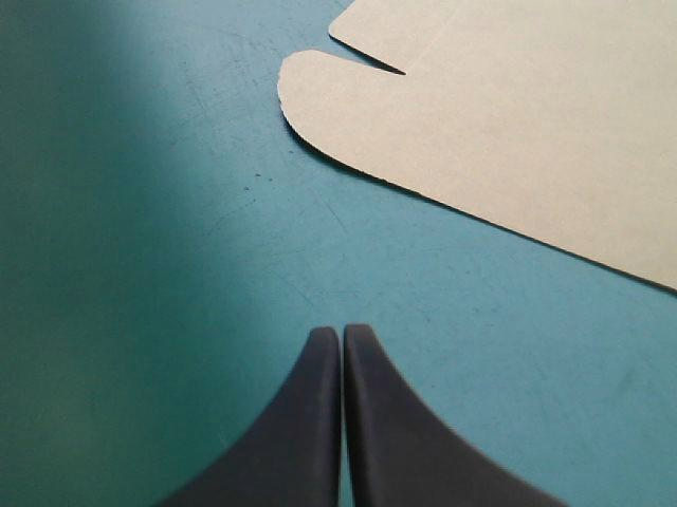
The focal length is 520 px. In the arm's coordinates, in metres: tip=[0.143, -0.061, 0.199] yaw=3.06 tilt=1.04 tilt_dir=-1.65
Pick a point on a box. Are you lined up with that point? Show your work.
Box: at (508, 117)
Spot straight below the gripper: (344, 497)
Error right in the image ≈ 0.114 m
Error up in the image ≈ 0.221 m
Image right, in the arm's axes = (cos(yaw), sin(yaw)) = (cos(3.06), sin(3.06)) = (-0.997, 0.082)
Image up, in the arm's axes = (-sin(yaw), cos(yaw)) = (-0.082, -0.997)
Move = error right × image right + error up × image up = 0.114 × (-0.997, 0.082) + 0.221 × (-0.082, -0.997) = (-0.132, -0.211) m
New position = tip + move = (0.143, -0.061) + (-0.132, -0.211) = (0.011, -0.272) m
Distance to move = √((-0.132)² + (-0.211)²) = 0.249 m
Lined up (within 0.02 m)? 0.249 ≥ 0.02, so no
